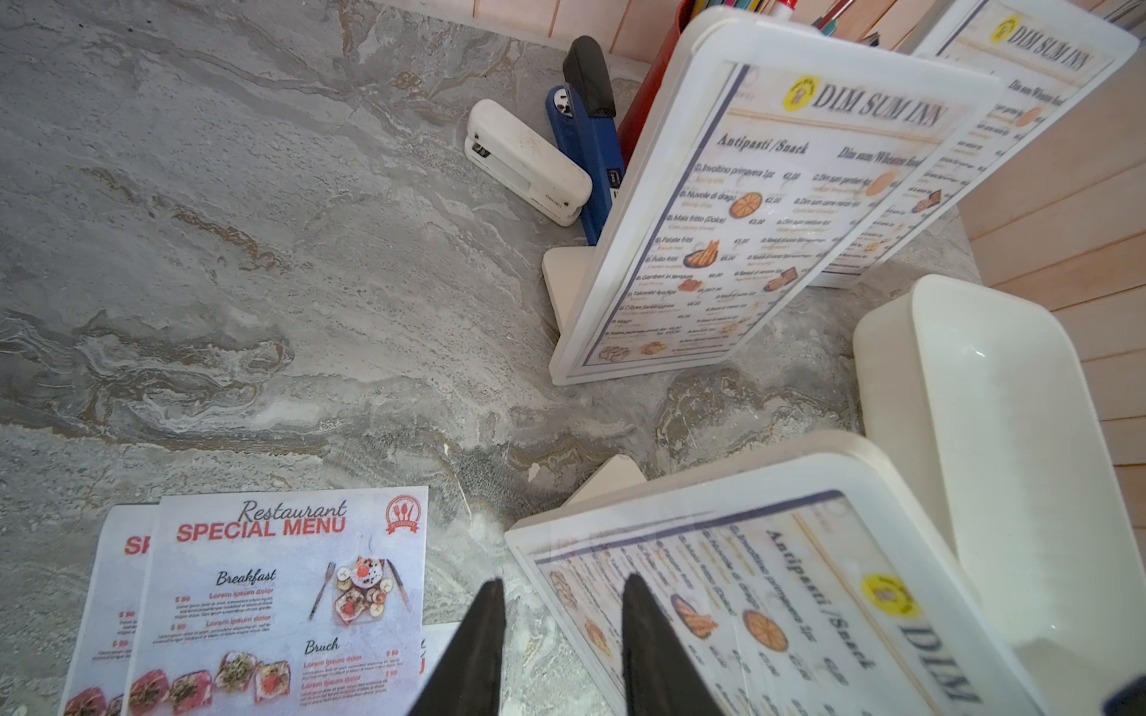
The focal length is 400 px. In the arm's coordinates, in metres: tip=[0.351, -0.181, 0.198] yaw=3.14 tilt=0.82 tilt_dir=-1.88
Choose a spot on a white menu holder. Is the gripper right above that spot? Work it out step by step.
White menu holder: at (969, 33)
Going straight down, the gripper lands at: (476, 533)
Error right in the image ~ 0.237 m
Error up in the image ~ 0.253 m
Image right, in the arm's axes = (cos(yaw), sin(yaw)) = (cos(3.14), sin(3.14)) = (-1.000, 0.002)
Image up, in the arm's axes = (-sin(yaw), cos(yaw)) = (-0.002, -1.000)
Move = error right * image right + error up * image up = 0.237 * (-1.000, 0.002) + 0.253 * (-0.002, -1.000) = (-0.238, -0.253) m
New position = tip + move = (0.351, -0.181) + (-0.238, -0.253) = (0.113, -0.434) m
Distance to move = sqrt((-0.238)**2 + (-0.253)**2) = 0.347 m
Lined up (within 0.02 m)? 0.347 >= 0.02, so no
